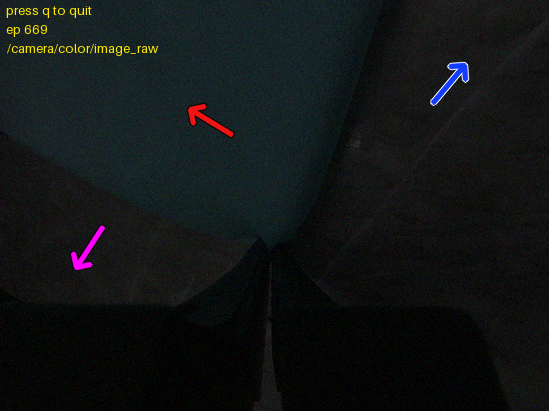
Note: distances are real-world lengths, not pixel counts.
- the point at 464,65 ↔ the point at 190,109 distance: 9.0 cm
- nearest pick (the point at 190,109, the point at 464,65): the point at 464,65
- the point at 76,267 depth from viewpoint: 24.7 cm
